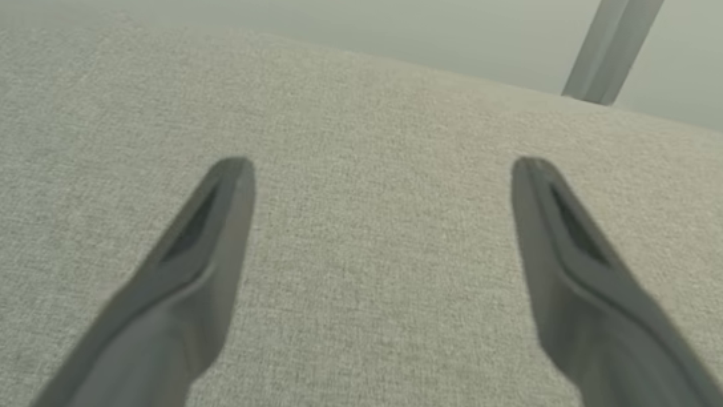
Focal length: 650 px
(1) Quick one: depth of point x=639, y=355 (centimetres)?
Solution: 7.1 centimetres or so.
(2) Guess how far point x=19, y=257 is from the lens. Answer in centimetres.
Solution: Somewhere near 26.4 centimetres.
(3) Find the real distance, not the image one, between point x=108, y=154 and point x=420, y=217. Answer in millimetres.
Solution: 162 millimetres or so.
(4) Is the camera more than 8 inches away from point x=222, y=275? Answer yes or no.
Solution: No.
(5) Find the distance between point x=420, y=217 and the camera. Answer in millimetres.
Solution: About 332 millimetres from the camera.
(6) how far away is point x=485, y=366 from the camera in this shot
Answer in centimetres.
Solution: Somewhere near 27.0 centimetres.
